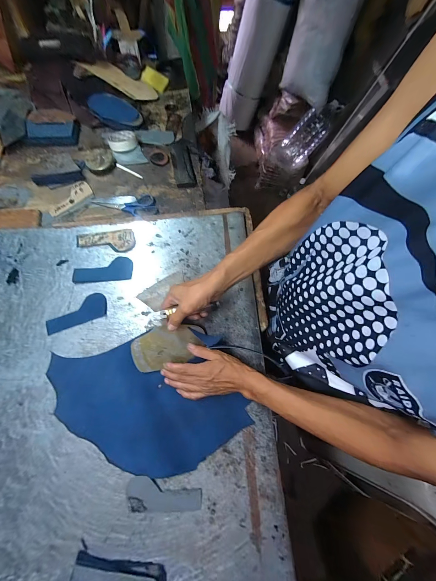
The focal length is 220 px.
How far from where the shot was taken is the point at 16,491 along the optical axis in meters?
0.390

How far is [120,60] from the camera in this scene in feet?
2.522

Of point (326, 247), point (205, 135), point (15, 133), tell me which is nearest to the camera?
point (326, 247)

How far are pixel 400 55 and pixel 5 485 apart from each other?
1915 millimetres

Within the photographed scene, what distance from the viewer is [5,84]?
0.727 meters

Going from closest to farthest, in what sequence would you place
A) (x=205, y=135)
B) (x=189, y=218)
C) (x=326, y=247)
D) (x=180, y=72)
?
(x=326, y=247), (x=189, y=218), (x=180, y=72), (x=205, y=135)

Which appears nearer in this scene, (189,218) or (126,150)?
(189,218)

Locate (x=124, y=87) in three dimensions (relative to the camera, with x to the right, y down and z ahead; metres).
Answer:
(-0.304, -0.657, 0.725)

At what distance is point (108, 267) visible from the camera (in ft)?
1.731

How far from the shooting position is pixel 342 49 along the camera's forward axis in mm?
1314

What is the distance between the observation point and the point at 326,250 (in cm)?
28.9

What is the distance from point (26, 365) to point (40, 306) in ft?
0.408

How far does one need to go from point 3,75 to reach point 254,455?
50.98 inches

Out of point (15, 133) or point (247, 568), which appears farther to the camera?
point (15, 133)

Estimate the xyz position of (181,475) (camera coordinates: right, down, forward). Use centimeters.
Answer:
(-6.7, 33.7, 40.8)

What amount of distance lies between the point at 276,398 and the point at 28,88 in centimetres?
110.4

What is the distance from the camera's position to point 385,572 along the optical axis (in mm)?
862

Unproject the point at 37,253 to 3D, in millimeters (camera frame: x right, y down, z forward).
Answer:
(-430, -88, 535)

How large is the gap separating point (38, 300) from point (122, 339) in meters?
0.214

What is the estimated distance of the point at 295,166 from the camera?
1.542 meters

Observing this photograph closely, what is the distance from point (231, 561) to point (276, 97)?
227.2 cm

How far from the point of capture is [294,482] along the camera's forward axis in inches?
46.06

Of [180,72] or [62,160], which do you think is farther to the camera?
[180,72]
